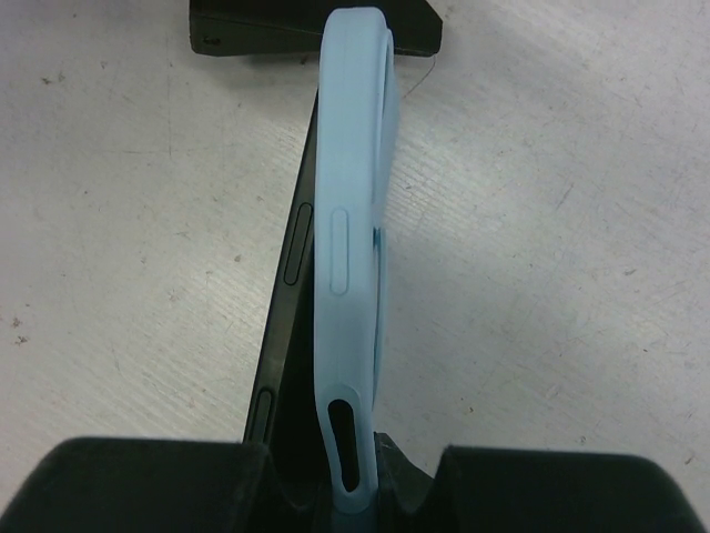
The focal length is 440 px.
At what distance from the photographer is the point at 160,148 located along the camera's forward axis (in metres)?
0.160

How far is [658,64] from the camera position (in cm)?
14.3

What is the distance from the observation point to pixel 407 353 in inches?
6.37

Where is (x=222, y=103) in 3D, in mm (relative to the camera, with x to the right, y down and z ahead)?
(-47, -58, 156)

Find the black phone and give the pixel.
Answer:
(291,279)

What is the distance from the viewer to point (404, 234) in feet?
0.514

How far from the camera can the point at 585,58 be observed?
145 millimetres

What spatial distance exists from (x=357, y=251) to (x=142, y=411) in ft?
0.452

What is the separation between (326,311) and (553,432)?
0.401ft

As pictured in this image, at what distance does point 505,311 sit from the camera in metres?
0.157

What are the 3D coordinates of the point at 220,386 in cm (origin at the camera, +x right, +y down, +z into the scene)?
(-5.2, 4.8, 17.0)

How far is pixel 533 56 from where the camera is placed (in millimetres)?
146

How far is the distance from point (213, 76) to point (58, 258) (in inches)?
3.65

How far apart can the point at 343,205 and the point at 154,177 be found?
0.108 metres

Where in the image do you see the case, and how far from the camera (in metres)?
(353, 179), 0.084 metres

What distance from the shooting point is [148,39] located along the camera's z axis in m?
0.155
